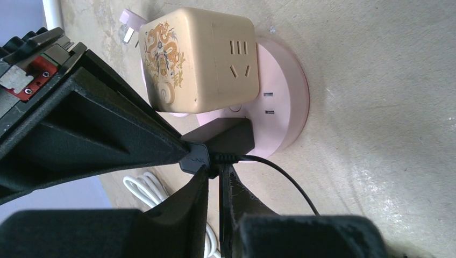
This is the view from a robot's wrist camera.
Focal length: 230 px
the round pink power strip at x=277, y=110 offset from the gripper tips along pointing direction (centimeters):
3.5
the cream cube adapter at x=198, y=44 offset from the gripper tips along pointing direction (centimeters):
3.2
the round pink power strip at x=277, y=110 left-right relation to gripper:
right
hand lateral shift for the cream cube adapter at x=198, y=44 (centimeters):
0.9 to the left
